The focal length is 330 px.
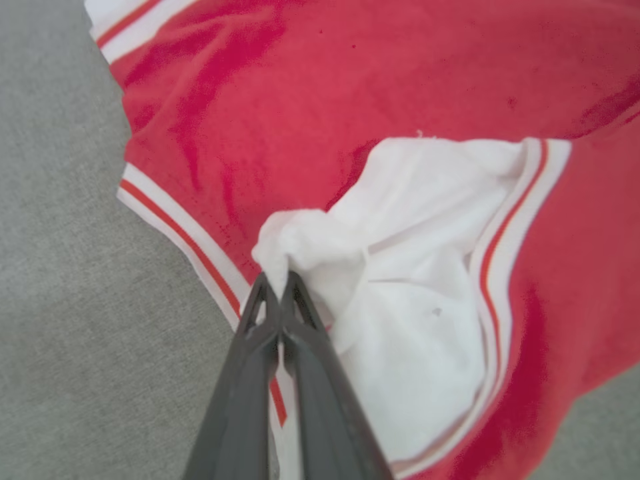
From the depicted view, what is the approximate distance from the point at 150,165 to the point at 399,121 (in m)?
0.12

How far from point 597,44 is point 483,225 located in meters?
0.12

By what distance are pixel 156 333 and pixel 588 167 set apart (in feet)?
0.71

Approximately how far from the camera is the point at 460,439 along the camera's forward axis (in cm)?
14.2

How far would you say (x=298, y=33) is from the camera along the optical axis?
16.1 centimetres

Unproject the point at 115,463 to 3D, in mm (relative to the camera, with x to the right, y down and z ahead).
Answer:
(-97, 107, 146)

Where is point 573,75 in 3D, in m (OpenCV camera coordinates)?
(0.128, -0.084, 0.173)

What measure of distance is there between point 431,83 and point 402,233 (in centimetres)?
7.9

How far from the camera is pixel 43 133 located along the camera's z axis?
0.16 metres

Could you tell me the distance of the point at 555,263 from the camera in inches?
6.08

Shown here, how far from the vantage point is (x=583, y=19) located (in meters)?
0.17

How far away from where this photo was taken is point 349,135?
0.16 m

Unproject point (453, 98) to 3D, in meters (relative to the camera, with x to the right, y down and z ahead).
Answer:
(0.065, -0.070, 0.166)

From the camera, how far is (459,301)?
0.14 m

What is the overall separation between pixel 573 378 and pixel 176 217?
0.19 metres

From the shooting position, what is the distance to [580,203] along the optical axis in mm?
157

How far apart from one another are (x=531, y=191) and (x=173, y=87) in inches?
6.90

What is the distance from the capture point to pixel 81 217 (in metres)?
0.16
